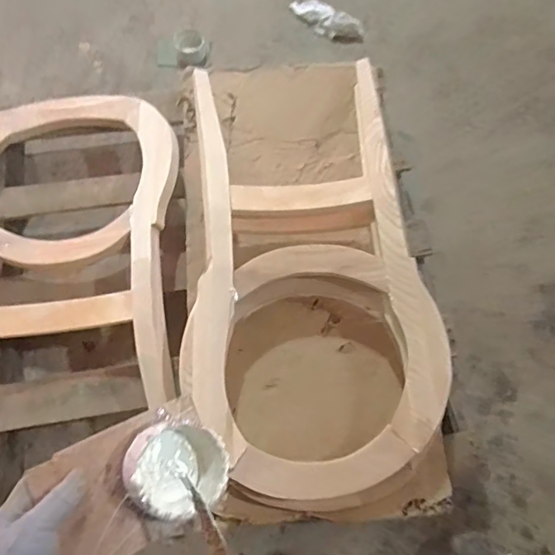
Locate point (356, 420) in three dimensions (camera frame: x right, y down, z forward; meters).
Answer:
(0.149, 0.270, 0.938)

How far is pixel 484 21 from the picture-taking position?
1576 millimetres

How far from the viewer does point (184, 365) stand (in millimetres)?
870

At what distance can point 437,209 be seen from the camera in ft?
4.510

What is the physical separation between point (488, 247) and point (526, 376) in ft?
1.147

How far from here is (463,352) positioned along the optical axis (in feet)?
3.814

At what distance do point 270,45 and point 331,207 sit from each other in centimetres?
73.8

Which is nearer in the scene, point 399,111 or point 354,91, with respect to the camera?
point 354,91

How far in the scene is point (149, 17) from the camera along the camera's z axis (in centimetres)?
152.4

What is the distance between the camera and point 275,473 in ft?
2.908

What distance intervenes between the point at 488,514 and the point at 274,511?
1.524 feet

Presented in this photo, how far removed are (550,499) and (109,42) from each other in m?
1.665

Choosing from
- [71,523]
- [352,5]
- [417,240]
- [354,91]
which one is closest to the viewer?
[71,523]

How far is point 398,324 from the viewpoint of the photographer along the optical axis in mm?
941

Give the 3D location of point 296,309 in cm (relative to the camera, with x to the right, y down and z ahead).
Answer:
(3.9, 6.7, 104.2)

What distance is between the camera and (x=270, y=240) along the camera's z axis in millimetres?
1123

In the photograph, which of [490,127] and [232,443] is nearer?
[232,443]

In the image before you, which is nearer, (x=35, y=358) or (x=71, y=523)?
(x=71, y=523)

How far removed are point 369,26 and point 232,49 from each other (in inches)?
16.61

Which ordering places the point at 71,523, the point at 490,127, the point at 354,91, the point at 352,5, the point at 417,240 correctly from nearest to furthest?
the point at 71,523
the point at 417,240
the point at 354,91
the point at 490,127
the point at 352,5

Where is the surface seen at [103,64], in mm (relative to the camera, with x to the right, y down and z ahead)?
(-513, -630, 1465)

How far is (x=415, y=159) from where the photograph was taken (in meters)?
1.316

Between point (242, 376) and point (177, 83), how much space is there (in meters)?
0.765
